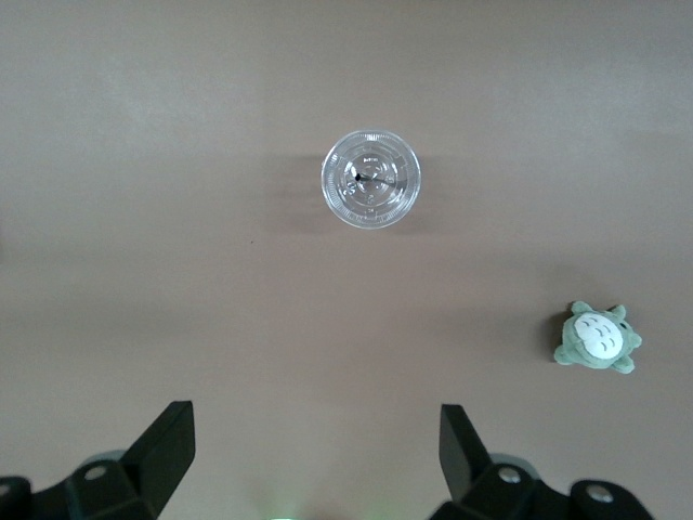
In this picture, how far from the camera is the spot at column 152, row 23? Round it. Approximately 52 centimeters.
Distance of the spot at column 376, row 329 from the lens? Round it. Approximately 61 centimeters.
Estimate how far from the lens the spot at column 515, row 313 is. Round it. Approximately 60 centimeters.
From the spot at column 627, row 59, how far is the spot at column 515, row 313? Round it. Approximately 36 centimeters.
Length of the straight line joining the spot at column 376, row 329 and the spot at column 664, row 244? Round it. Approximately 42 centimeters.
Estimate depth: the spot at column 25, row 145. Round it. Approximately 55 centimeters.
